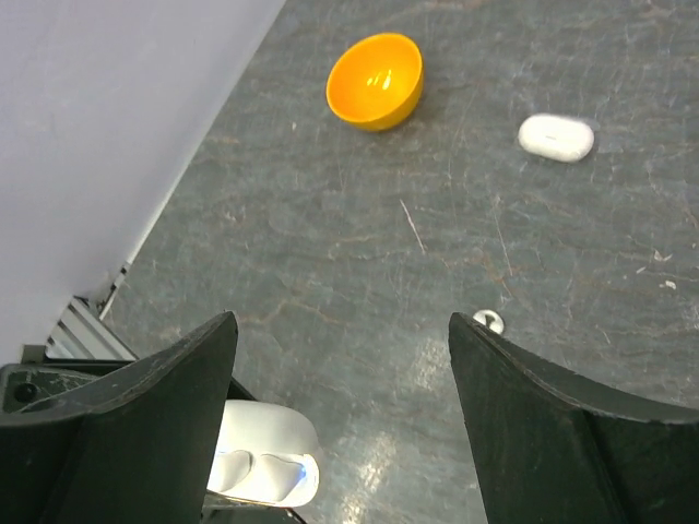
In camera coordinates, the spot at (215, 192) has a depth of 60 cm.
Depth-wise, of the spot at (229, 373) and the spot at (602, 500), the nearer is the spot at (602, 500).
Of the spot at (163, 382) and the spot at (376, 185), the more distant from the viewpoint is the spot at (376, 185).
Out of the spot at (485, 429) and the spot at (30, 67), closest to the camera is the spot at (485, 429).
